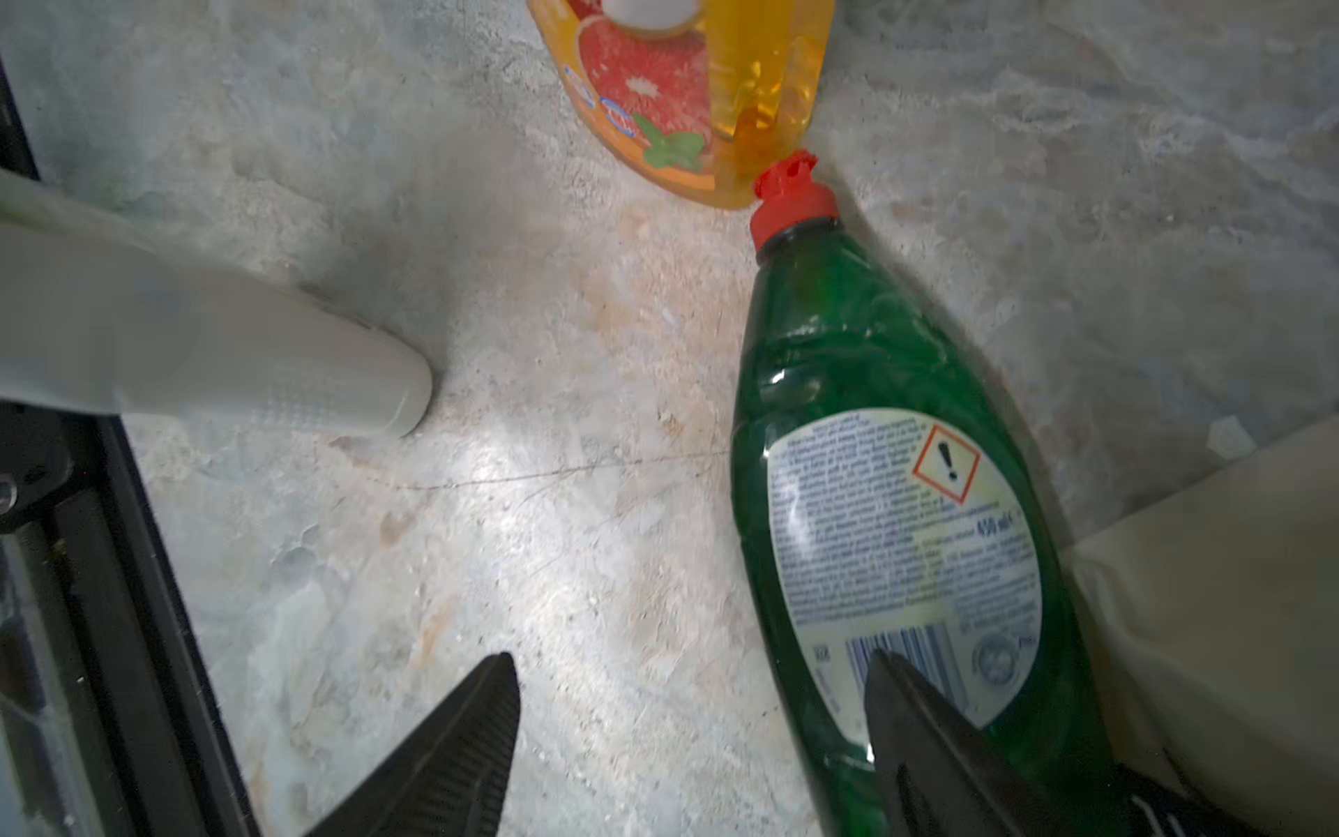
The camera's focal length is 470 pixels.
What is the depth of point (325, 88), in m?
0.218
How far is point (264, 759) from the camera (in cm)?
19.2
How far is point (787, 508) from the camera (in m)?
0.140
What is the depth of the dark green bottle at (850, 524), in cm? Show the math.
Actual size ~ 8.9 cm
Edges: (742, 553), (1030, 477)
Size in pixels = sqrt((1030 - 742)**2 + (553 - 477)**2) = 298 px
Depth = focal length * actual size / size in pixels = 470 * 8.9 / 298 = 14.0 cm
